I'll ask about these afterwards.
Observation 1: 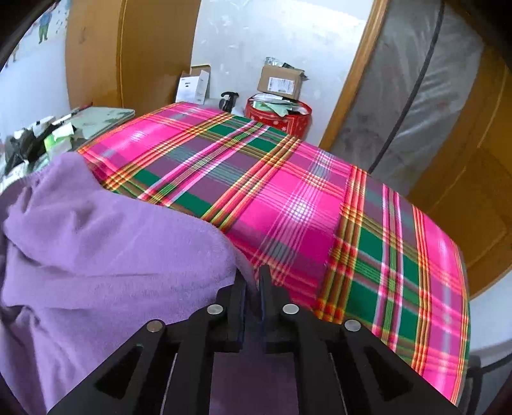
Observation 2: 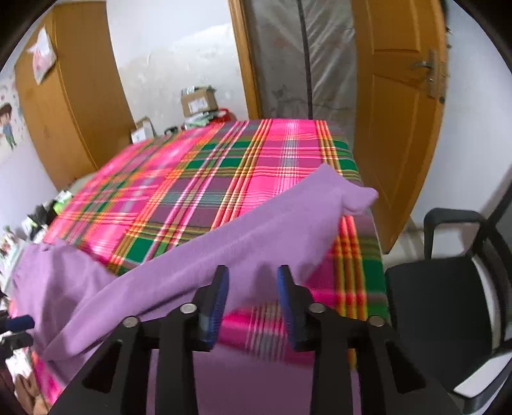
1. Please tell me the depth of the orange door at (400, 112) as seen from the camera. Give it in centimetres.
60.5 cm
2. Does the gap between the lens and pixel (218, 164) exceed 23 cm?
Yes
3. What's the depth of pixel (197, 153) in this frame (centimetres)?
40.8 cm
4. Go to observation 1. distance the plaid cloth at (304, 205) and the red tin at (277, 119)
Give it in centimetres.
70.2 cm
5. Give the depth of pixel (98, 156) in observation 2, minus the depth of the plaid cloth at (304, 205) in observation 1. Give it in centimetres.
73.8 cm
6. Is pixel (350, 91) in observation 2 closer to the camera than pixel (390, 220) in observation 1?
No
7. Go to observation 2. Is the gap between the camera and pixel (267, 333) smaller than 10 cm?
No
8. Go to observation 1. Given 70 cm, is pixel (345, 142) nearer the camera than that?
No
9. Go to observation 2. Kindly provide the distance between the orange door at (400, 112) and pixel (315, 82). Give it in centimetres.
86.2 cm
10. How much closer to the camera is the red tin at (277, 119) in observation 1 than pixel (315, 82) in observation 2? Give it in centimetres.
42.9 cm
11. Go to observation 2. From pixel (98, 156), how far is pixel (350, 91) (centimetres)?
192.5 cm
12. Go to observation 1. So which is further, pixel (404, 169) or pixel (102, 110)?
Pixel (404, 169)
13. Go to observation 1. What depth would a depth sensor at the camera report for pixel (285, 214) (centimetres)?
20.8 cm
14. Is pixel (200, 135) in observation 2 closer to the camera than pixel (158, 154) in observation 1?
No
